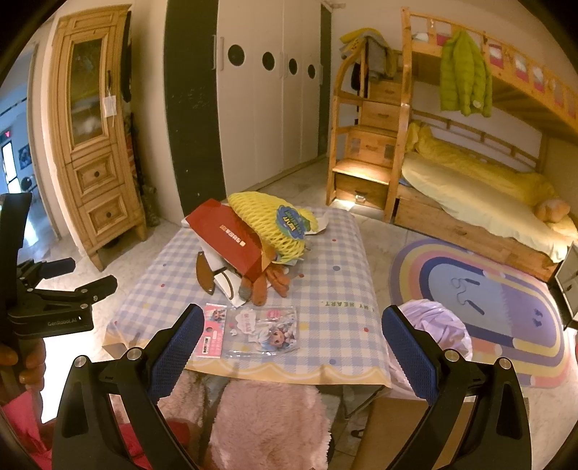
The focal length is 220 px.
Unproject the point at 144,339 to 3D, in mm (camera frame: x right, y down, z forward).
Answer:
(-231, 145, 270)

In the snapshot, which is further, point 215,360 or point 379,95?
point 379,95

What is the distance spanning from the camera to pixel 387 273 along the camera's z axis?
1002 millimetres

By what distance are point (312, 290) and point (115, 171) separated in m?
1.22

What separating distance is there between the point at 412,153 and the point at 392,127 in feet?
0.98

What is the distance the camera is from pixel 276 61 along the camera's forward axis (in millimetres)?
1358

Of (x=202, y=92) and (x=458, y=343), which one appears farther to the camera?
(x=202, y=92)

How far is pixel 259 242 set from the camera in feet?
1.21

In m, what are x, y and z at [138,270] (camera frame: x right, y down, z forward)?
(-0.834, 0.131, 1.004)

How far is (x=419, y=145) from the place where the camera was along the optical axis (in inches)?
65.36

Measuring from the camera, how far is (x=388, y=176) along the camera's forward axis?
137.9cm

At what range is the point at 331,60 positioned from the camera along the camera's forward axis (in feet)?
6.57

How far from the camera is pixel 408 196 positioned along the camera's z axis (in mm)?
1228

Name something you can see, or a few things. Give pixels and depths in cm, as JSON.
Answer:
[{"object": "table", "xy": [343, 286], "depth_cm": 37.8}]

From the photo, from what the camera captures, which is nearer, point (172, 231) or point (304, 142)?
point (172, 231)

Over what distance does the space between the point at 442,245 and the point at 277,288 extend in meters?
1.29

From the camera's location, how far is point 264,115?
5.043ft

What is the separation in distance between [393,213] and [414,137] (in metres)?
0.89
